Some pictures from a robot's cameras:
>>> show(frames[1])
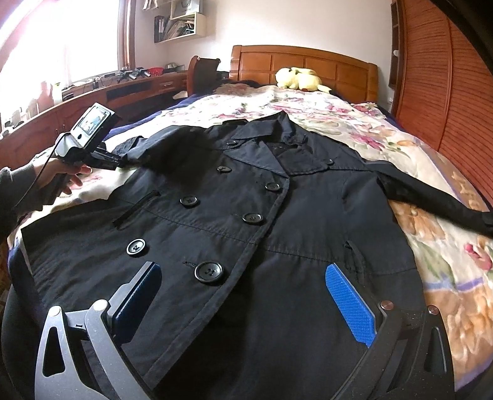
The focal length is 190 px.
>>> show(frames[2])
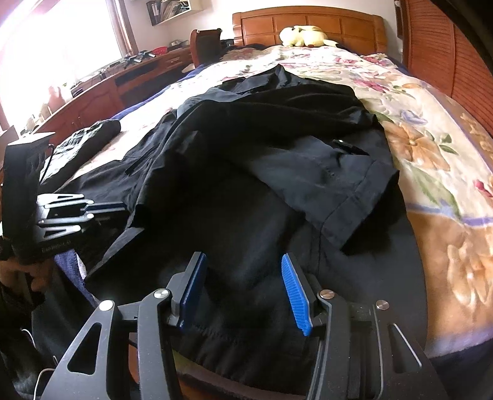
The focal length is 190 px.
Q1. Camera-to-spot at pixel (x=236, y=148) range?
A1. ~8.0 inches.

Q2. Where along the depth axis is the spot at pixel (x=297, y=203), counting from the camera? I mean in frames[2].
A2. ~6.2 inches.

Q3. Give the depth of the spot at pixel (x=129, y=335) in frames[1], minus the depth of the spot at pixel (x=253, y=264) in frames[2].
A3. -2.9 inches.

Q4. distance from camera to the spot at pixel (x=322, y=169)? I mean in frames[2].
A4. ~6.6 inches.

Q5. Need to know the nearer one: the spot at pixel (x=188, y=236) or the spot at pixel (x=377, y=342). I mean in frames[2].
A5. The spot at pixel (x=377, y=342).

